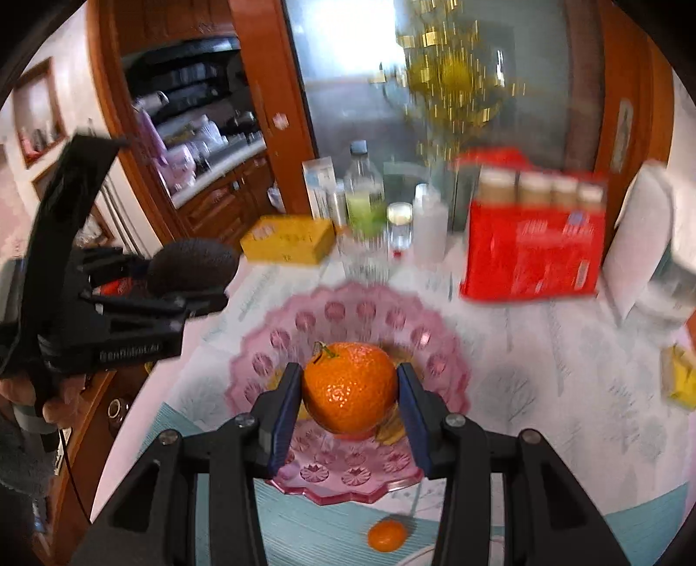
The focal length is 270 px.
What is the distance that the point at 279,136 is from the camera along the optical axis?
0.504 meters

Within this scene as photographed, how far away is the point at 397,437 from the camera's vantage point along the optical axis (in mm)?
250

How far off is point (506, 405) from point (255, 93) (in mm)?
748

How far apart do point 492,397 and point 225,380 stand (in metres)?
0.383

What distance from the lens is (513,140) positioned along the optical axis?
0.364 meters

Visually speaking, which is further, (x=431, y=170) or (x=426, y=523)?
(x=431, y=170)

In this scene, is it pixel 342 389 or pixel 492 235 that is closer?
pixel 342 389

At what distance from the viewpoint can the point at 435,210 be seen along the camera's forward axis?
40.8 centimetres

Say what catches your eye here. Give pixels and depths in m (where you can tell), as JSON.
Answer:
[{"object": "plate", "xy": [348, 314], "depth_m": 0.372}, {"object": "stem", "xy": [327, 350]}, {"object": "small orange", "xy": [385, 536]}, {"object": "avocado", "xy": [191, 266], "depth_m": 0.159}]

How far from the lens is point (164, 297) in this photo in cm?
14.5

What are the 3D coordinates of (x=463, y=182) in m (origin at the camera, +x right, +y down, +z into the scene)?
(0.229, -0.234, 0.458)

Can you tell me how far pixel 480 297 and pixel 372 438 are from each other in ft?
0.857

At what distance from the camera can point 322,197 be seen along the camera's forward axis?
0.555 m

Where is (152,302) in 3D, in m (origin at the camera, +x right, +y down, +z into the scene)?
(-0.112, 0.002, 0.121)

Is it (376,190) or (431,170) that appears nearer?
(376,190)

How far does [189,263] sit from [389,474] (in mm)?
245

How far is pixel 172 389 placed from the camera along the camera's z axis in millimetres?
360

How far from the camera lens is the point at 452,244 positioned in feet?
1.655
